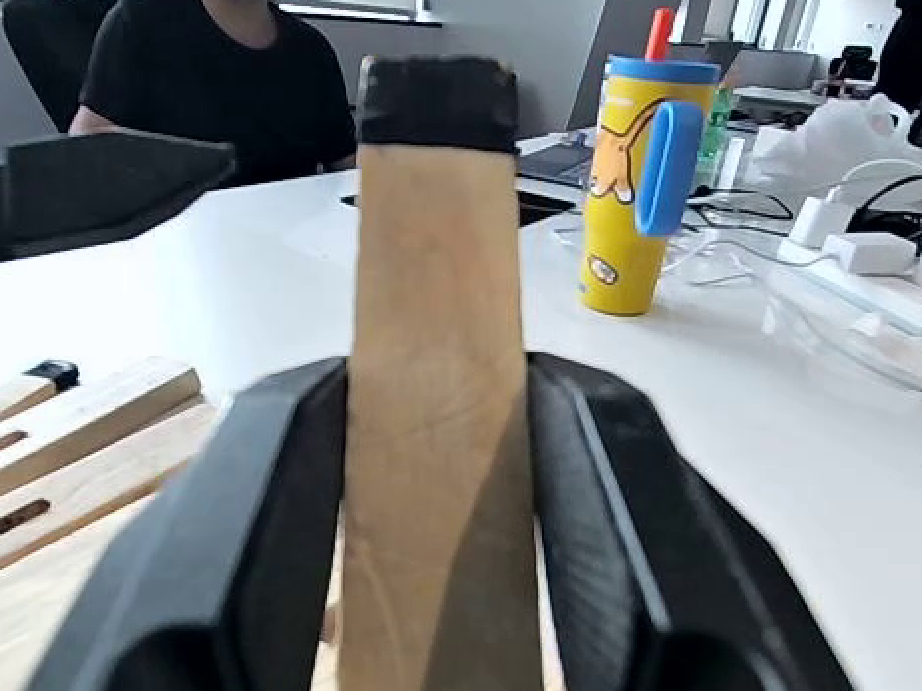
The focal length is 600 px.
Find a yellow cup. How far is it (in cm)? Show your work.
Position in the image: (656, 106)
Opposite edges: (621, 313), (665, 62)
Size in pixels = √((665 - 621)² + (313 - 62)²) = 255 px
Physical size ≈ 20.1 cm
Distance from the camera = focal length · physical size / size in pixels = 600 · 20.1 / 255 = 47.3 cm
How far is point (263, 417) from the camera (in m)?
0.07
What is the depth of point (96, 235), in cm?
17.1
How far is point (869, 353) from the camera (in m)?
0.49
